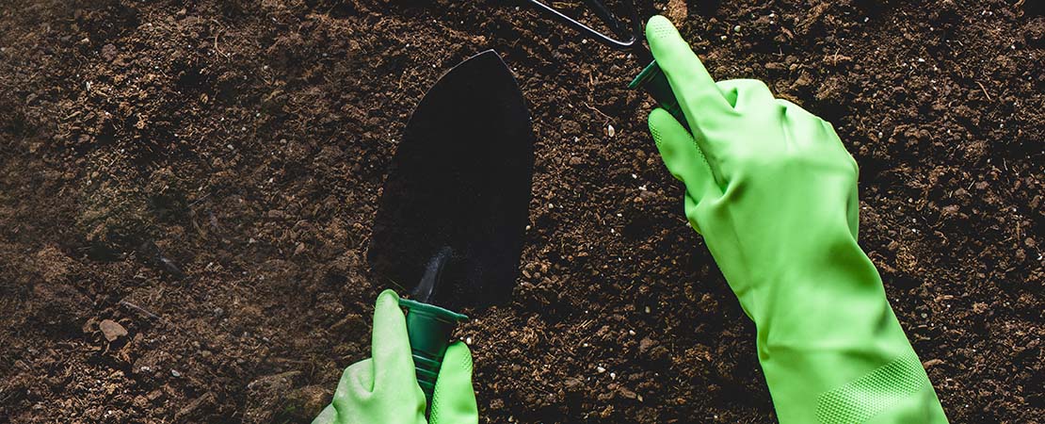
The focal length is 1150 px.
Q1. How wide must the gripper open to fit around the garden trowel?
A1. ~8.3 centimetres

Q2. How far is the garden trowel from where the picture was taken?
A2. ~66.4 centimetres

